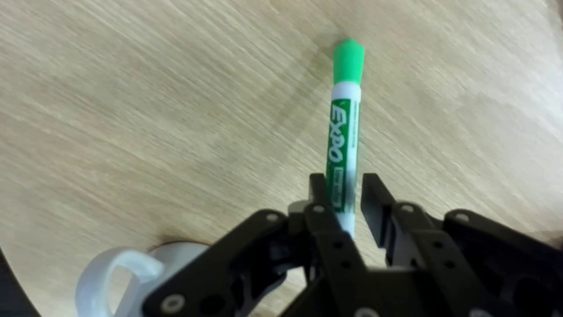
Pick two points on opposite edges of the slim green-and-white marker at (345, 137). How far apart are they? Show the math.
Real size ≈ 1.5 cm
Opposite edges: (328, 136), (357, 138)
Size in pixels = √((357 − 328)² + (138 − 136)²) = 29 px
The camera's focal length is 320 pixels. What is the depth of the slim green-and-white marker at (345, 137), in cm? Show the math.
Depth = focal length × real size / size in pixels = 320 × 1.5 / 29 = 16.6 cm
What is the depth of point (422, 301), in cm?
8.4
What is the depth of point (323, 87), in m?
0.20
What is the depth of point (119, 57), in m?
0.20
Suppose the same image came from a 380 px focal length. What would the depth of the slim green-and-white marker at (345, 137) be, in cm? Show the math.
Depth = focal length × real size / size in pixels = 380 × 1.5 / 29 = 19.7 cm
